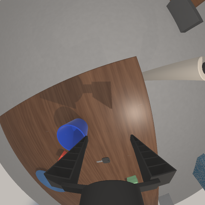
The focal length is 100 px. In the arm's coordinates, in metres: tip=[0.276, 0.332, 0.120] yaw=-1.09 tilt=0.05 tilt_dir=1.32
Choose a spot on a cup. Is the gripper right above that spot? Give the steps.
Cup: at (72, 133)
Spot straight below the gripper: (109, 118)
Offset right in the picture ≈ -0.115 m
Offset up in the picture ≈ -0.044 m
Picture right, in the arm's axes = (cos(yaw), sin(yaw)) = (cos(-1.09), sin(-1.09)) = (0.462, -0.887)
Picture up, in the arm's axes = (-sin(yaw), cos(yaw)) = (0.887, 0.462)
Move = offset right · picture right + offset up · picture up = -0.115 · (0.462, -0.887) + (-0.044) · (0.887, 0.462) = (-0.092, 0.082) m
New position = tip + move = (0.276, 0.332) + (-0.092, 0.082) = (0.184, 0.414) m
Distance to move = √((-0.092)² + 0.082²) = 0.123 m
Lined up (within 0.02 m)? 0.123 ≥ 0.02, so no
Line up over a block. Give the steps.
Block: at (132, 179)
Spot straight below the gripper: (109, 118)
Offset right in the picture ≈ 0.091 m
Offset up in the picture ≈ -0.264 m
Picture right, in the arm's axes = (cos(yaw), sin(yaw)) = (cos(-1.09), sin(-1.09)) = (0.462, -0.887)
Picture up, in the arm's axes = (-sin(yaw), cos(yaw)) = (0.887, 0.462)
Move = offset right · picture right + offset up · picture up = 0.091 · (0.462, -0.887) + (-0.264) · (0.887, 0.462) = (-0.192, -0.203) m
New position = tip + move = (0.276, 0.332) + (-0.192, -0.203) = (0.084, 0.129) m
Distance to move = √((-0.192)² + (-0.203)²) = 0.279 m
Already lined up (within 0.02 m)? 0.279 ≥ 0.02, so no
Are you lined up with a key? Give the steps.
Key: at (104, 160)
Spot straight below the gripper: (109, 118)
Offset right in the picture ≈ -0.019 m
Offset up in the picture ≈ -0.159 m
Picture right, in the arm's axes = (cos(yaw), sin(yaw)) = (cos(-1.09), sin(-1.09)) = (0.462, -0.887)
Picture up, in the arm's axes = (-sin(yaw), cos(yaw)) = (0.887, 0.462)
Move = offset right · picture right + offset up · picture up = -0.019 · (0.462, -0.887) + (-0.159) · (0.887, 0.462) = (-0.150, -0.057) m
New position = tip + move = (0.276, 0.332) + (-0.150, -0.057) = (0.126, 0.275) m
Distance to move = √((-0.150)² + (-0.057)²) = 0.160 m
Lined up (within 0.02 m)? 0.160 ≥ 0.02, so no
